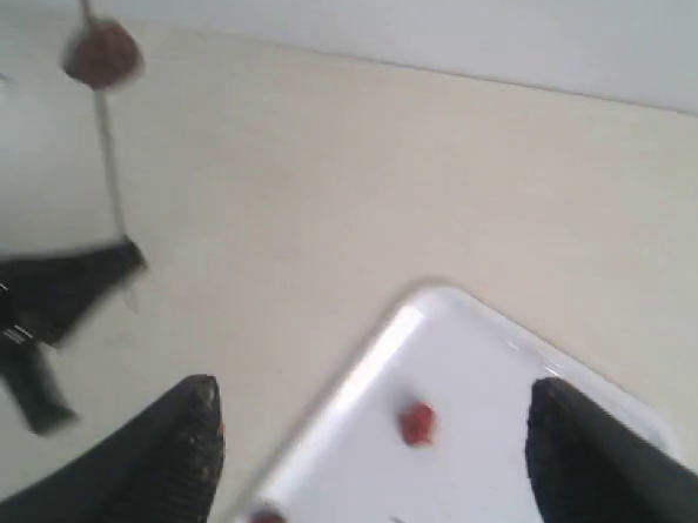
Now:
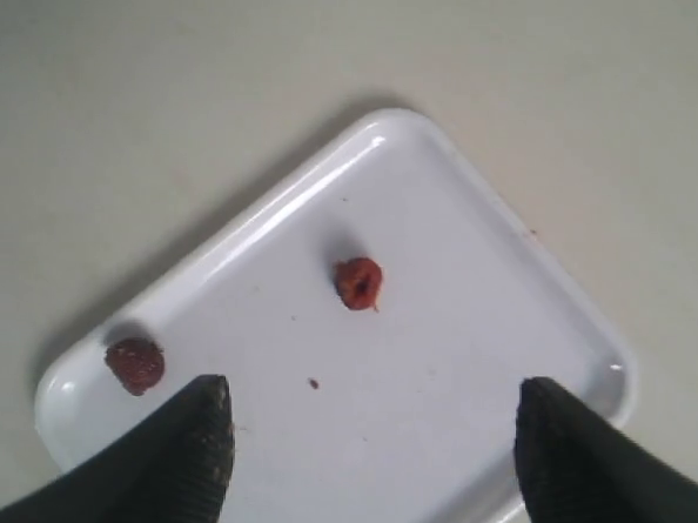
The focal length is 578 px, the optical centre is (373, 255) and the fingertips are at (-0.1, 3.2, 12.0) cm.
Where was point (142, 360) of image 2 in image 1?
out of view
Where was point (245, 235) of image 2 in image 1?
[335, 411]
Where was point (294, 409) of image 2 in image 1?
out of view
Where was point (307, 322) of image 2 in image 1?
[385, 468]
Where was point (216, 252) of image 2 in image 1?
[318, 429]
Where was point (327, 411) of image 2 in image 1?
out of view
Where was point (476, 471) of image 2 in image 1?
out of view
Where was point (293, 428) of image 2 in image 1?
out of view
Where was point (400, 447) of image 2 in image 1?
out of view
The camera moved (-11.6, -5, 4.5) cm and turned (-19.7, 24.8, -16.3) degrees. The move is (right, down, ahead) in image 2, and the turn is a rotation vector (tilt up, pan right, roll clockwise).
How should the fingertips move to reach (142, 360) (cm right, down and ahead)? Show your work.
In image 1: out of view, so can't triangulate
Depth ≈ 29.4 cm
Right of the camera = (x − centre x) × depth / focal length = (142 − 373) × 29.4 / 578 = -11.7 cm
Down from the camera = (y − centre y) × depth / focal length = (360 − 255) × 29.4 / 578 = 5.3 cm
From the fingertips = (right, down, depth) − fingertips = (-11.7, 5.3, 29.4) − (-0.1, 3.2, 12.0) = (-11.6, 2.1, 17.4) cm
Between the fingers? no
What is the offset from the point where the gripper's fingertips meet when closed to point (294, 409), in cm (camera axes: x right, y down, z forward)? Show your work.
In image 1: out of view, so can't triangulate
Depth ≈ 29.9 cm
Right of the camera = (x − centre x) × depth / focal length = (294 − 373) × 29.9 / 578 = -4.1 cm
Down from the camera = (y − centre y) × depth / focal length = (409 − 255) × 29.9 / 578 = 8.0 cm
From the fingertips = (right, down, depth) − fingertips = (-4.1, 8.0, 29.9) − (-0.1, 3.2, 12.0) = (-4.0, 4.8, 17.9) cm
Between the fingers? no
